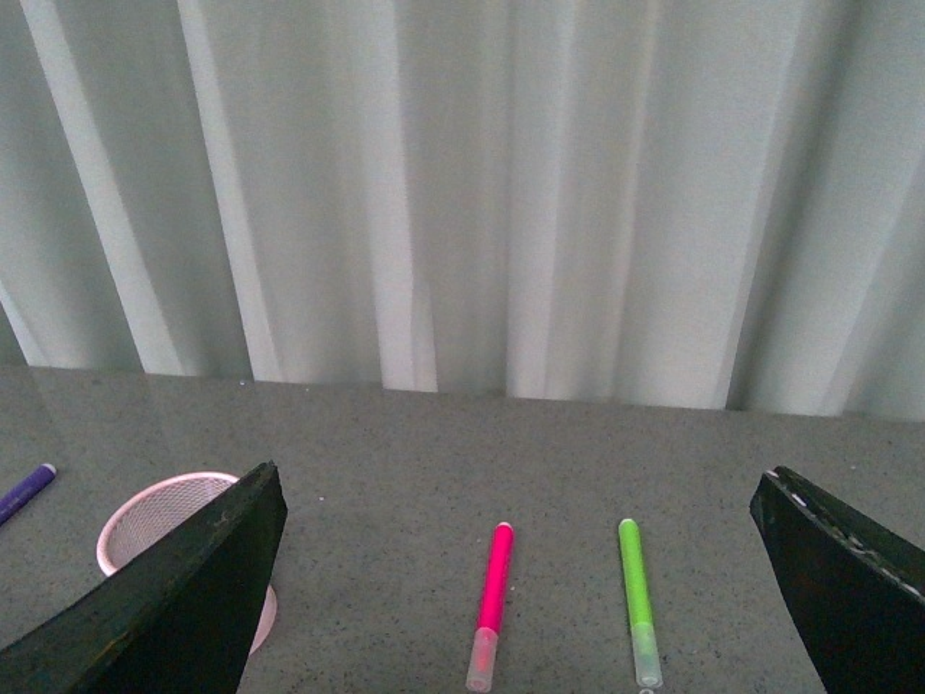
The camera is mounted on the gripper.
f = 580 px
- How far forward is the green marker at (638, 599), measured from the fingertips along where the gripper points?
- 18.7 centimeters ahead.
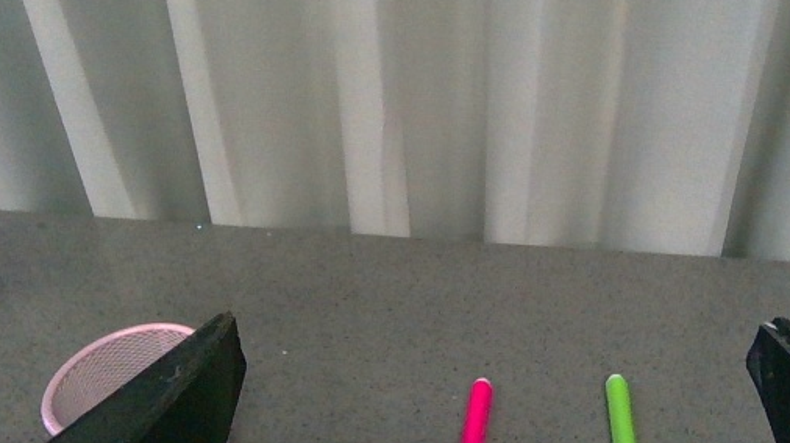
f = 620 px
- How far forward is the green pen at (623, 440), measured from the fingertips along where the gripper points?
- 20.1 centimeters ahead.
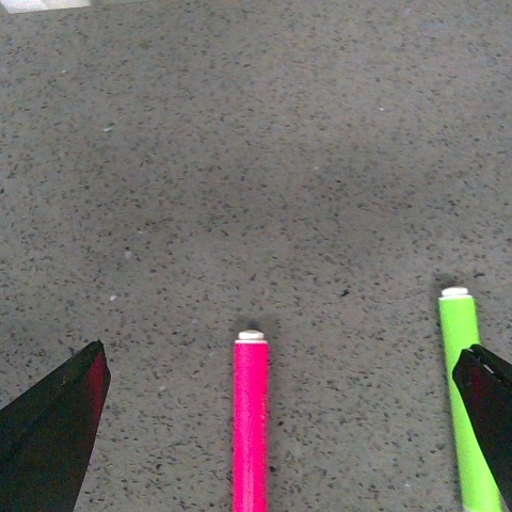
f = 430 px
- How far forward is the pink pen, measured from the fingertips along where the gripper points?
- 5.4 centimeters ahead.
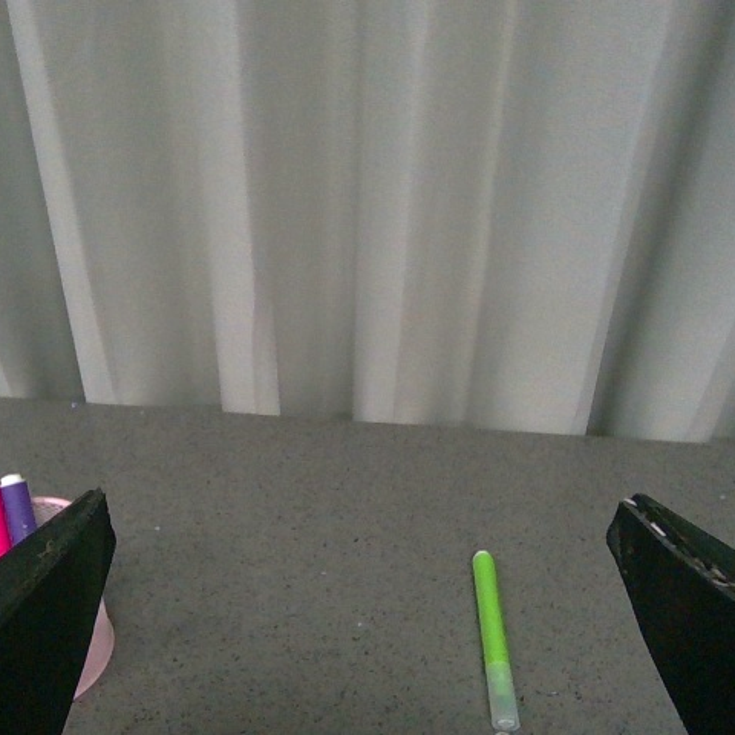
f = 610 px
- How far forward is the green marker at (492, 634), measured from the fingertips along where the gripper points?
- 18.5 centimeters ahead.
